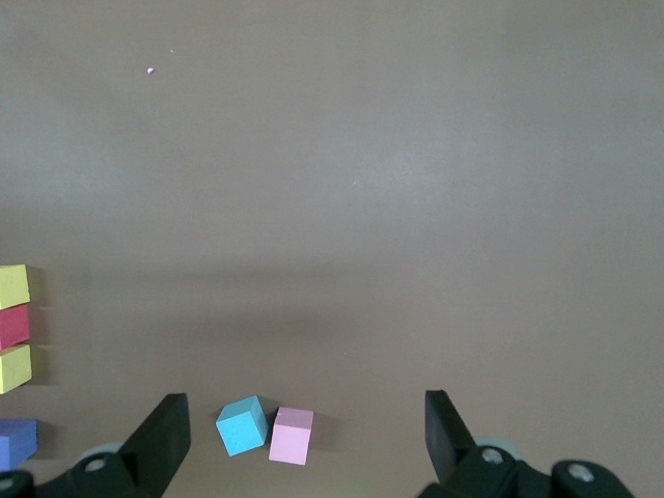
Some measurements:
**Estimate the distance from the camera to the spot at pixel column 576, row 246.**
64.2cm

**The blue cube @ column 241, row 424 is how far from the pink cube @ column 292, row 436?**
8.2cm

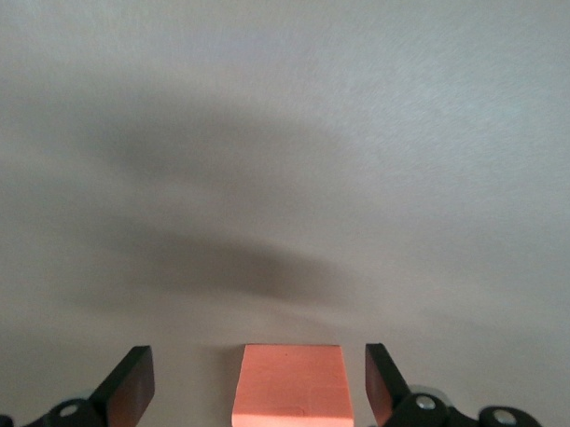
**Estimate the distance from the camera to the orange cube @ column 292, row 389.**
19.2cm

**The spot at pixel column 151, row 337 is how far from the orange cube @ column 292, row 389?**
10.2cm

